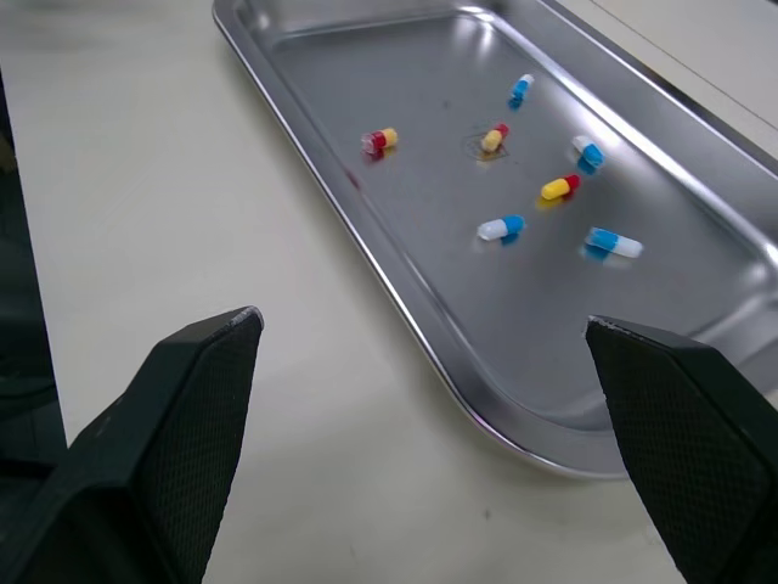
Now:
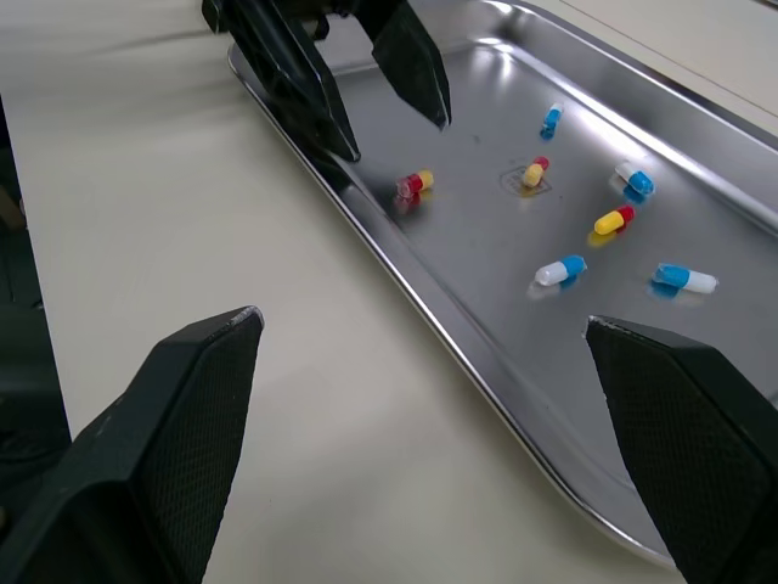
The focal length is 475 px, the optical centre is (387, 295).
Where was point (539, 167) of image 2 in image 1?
[498, 133]
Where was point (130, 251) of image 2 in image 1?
[111, 185]
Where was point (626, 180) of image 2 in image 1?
[580, 152]
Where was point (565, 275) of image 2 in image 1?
[505, 232]
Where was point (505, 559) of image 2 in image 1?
[414, 458]
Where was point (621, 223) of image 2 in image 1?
[567, 190]
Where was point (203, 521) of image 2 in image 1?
on the gripper
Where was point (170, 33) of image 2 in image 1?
out of view
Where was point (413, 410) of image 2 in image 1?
[353, 337]
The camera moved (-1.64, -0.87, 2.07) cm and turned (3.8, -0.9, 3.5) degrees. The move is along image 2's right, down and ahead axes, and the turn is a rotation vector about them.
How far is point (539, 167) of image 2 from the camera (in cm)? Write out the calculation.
In image 1: (498, 133)
Lens distortion: small
Corrected for the turn = (498, 133) rotated by (-3.8, 0.9, -3.5) degrees = (495, 160)
Disparity in x = 495 - 539 = -44 px
Pixels from centre = 495 - 387 = 108 px
Depth = (focal length * move right - pixels from centre * move ahead) / disparity = (475 * (-1.64) - 108 * 2.07) / (-44) = (-779 - 223.56) / (-44) = -1002.56 / (-44) = 22.8 cm
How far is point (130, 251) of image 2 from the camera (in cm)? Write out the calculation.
In image 1: (111, 185)
Lens distortion: small
Corrected for the turn = (111, 185) rotated by (-3.8, 0.9, -3.5) degrees = (119, 235)
Disparity in y = 235 - 251 = -16 px
Pixels from centre = 235 - 295 = -60 px
Depth = (focal length * move down - pixels from centre * move ahead) / disparity = (475 * (-0.87) - (-60) * 2.07) / (-16) = (-413.25 - (-124.2)) / (-16) = -289.05 / (-16) = 18.1 cm
